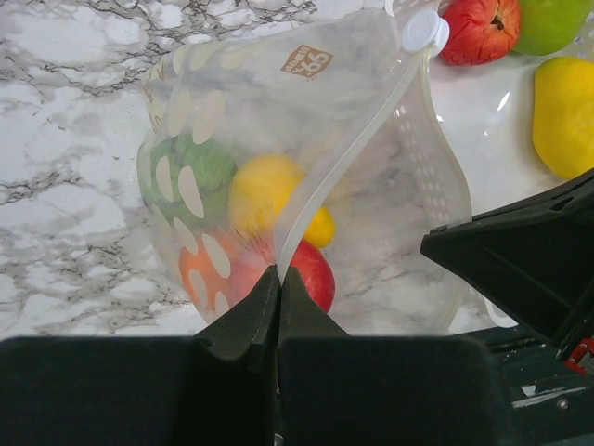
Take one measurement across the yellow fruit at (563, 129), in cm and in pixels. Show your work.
Physical size ~ 11.4 cm
Endpoints: (563, 57), (563, 177)
Size in the image = 177 - 57 = 120 px
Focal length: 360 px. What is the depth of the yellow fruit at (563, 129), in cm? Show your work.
Depth = focal length * physical size / size in the image = 360 * 11.4 / 120 = 34.2 cm
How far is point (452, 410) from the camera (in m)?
0.029
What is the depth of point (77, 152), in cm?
33.9
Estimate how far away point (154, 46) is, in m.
0.334
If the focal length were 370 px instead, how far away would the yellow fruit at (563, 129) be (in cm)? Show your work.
Depth = focal length * physical size / size in the image = 370 * 11.4 / 120 = 35.1 cm
